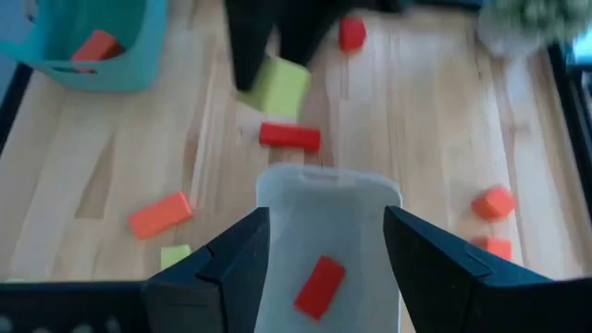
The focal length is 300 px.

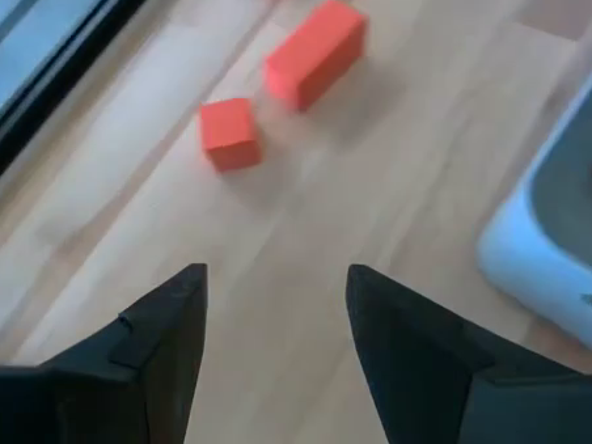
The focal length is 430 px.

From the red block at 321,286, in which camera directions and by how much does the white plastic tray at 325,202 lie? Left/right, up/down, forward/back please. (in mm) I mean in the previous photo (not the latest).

8 millimetres right, 85 millimetres up, 37 millimetres forward.

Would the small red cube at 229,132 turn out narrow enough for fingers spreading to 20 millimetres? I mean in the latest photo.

No.

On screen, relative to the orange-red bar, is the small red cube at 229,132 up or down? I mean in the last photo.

Down.

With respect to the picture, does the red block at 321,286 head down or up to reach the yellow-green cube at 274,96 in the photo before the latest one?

Up.

